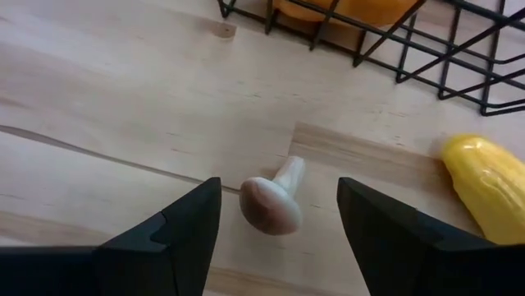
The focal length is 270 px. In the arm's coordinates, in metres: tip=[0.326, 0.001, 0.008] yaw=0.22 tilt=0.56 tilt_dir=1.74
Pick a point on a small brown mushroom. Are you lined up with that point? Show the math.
Small brown mushroom: pixel (271, 202)
Going straight down, the gripper lands at: (286, 191)
Error right in the picture ~ -0.007 m
Error up in the picture ~ -0.005 m
Picture right, in the arm's axes = (cos(yaw), sin(yaw)) = (cos(0.22), sin(0.22)) = (0.976, 0.218)
Picture up, in the arm's axes = (-sin(yaw), cos(yaw)) = (-0.218, 0.976)
Move = error right * picture right + error up * picture up = -0.007 * (0.976, 0.218) + (-0.005) * (-0.218, 0.976) = (-0.006, -0.006) m
New position = tip + move = (0.326, 0.001) + (-0.006, -0.006) = (0.320, -0.005) m
Length of the move = sqrt((-0.006)**2 + (-0.006)**2) = 0.008 m
Lined up (within 0.02 m)? 0.008 < 0.02, so yes
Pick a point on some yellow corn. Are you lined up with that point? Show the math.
Yellow corn: pixel (490, 185)
Going straight down, the gripper lands at: (286, 191)
Error right in the picture ~ 0.092 m
Error up in the picture ~ 0.003 m
Picture right, in the arm's axes = (cos(yaw), sin(yaw)) = (cos(0.22), sin(0.22)) = (0.976, 0.218)
Picture up, in the arm's axes = (-sin(yaw), cos(yaw)) = (-0.218, 0.976)
Move = error right * picture right + error up * picture up = 0.092 * (0.976, 0.218) + 0.003 * (-0.218, 0.976) = (0.089, 0.023) m
New position = tip + move = (0.326, 0.001) + (0.089, 0.023) = (0.415, 0.024) m
Length of the move = sqrt(0.089**2 + 0.023**2) = 0.092 m
Lined up (within 0.02 m)? 0.092 >= 0.02, so no
